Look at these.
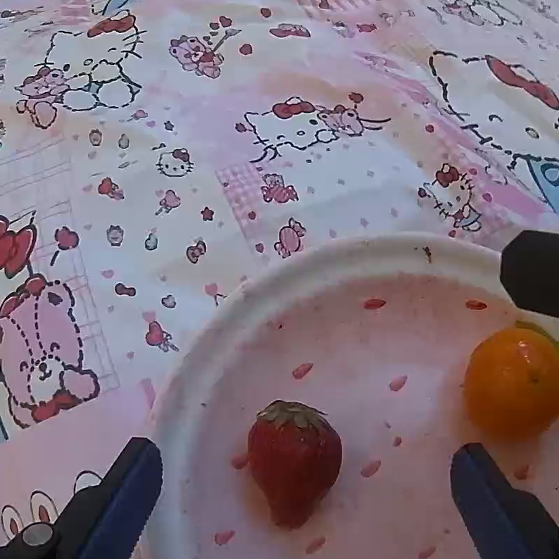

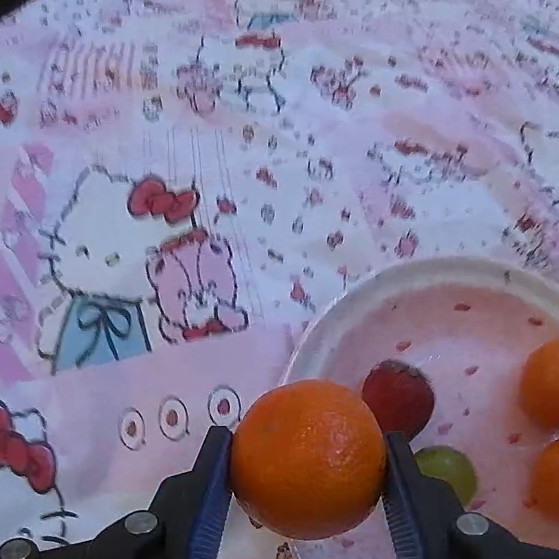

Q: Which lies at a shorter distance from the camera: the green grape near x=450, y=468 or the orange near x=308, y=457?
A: orange
